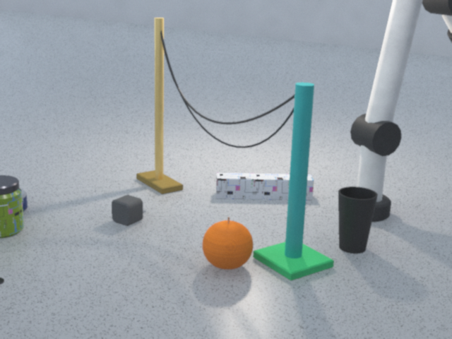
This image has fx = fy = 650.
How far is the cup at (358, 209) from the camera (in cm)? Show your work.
Actual size ≈ 11.5 cm
Opposite edges: (358, 186), (358, 253)
Size in pixels = 253 − 186 = 67 px
Depth = focal length × actual size / size in pixels = 650 × 11.5 / 67 = 111.6 cm
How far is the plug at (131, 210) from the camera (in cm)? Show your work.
Actual size ≈ 6.1 cm
Opposite edges: (111, 210), (145, 210)
Size in pixels = 145 − 111 = 34 px
Depth = focal length × actual size / size in pixels = 650 × 6.1 / 34 = 116.6 cm
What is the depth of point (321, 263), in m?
1.050
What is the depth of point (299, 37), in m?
4.044
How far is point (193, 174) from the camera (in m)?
1.507
